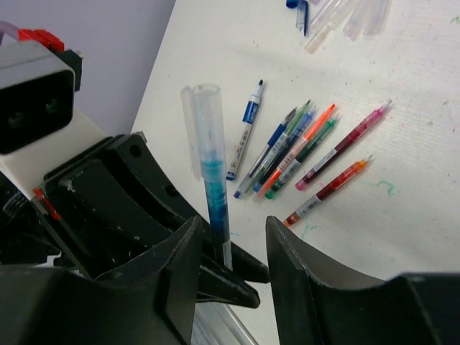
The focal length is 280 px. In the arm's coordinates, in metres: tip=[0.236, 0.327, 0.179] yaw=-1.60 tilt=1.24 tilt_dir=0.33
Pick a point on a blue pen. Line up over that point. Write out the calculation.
Blue pen: at (245, 185)
Going straight down, the gripper lands at: (361, 222)
Gap right in the picture ~ -0.140 m
Gap up in the picture ~ 0.053 m
Picture right, in the arm's axes = (cos(yaw), sin(yaw)) = (cos(-1.60), sin(-1.60)) = (-0.029, -1.000)
Picture up, in the arm's axes = (-sin(yaw), cos(yaw)) = (1.000, -0.029)
Move = gap right * picture right + gap up * picture up = -0.140 * (-0.029, -1.000) + 0.053 * (1.000, -0.029) = (0.057, 0.138) m
New position = tip + move = (0.236, 0.327) + (0.057, 0.138) = (0.293, 0.465) m
Length of the move = sqrt(0.057**2 + 0.138**2) = 0.149 m
Lined up before moving (within 0.02 m)? 0.149 >= 0.02, so no
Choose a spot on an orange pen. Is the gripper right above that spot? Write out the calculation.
Orange pen: at (309, 136)
Going straight down, the gripper lands at: (361, 222)
Gap right in the picture ~ -0.044 m
Gap up in the picture ~ 0.094 m
Picture right, in the arm's axes = (cos(yaw), sin(yaw)) = (cos(-1.60), sin(-1.60)) = (-0.029, -1.000)
Picture up, in the arm's axes = (-sin(yaw), cos(yaw)) = (1.000, -0.029)
Move = gap right * picture right + gap up * picture up = -0.044 * (-0.029, -1.000) + 0.094 * (1.000, -0.029) = (0.095, 0.041) m
New position = tip + move = (0.236, 0.327) + (0.095, 0.041) = (0.331, 0.368) m
Length of the move = sqrt(0.095**2 + 0.041**2) = 0.103 m
Lined up (within 0.02 m)? 0.103 >= 0.02, so no
